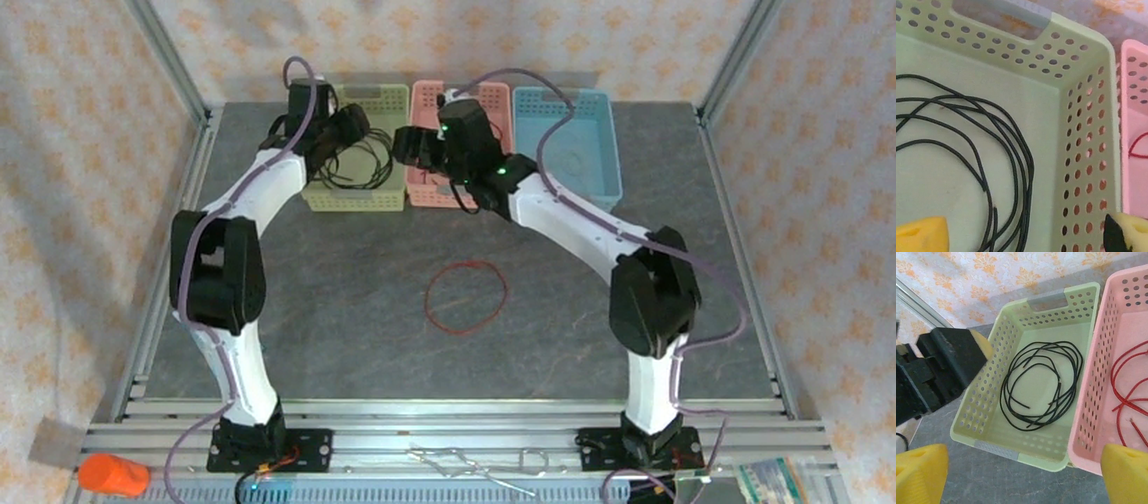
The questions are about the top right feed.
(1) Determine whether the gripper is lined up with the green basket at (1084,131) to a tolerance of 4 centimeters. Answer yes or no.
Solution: no
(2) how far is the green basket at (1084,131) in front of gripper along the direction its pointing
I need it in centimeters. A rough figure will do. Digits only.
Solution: 17
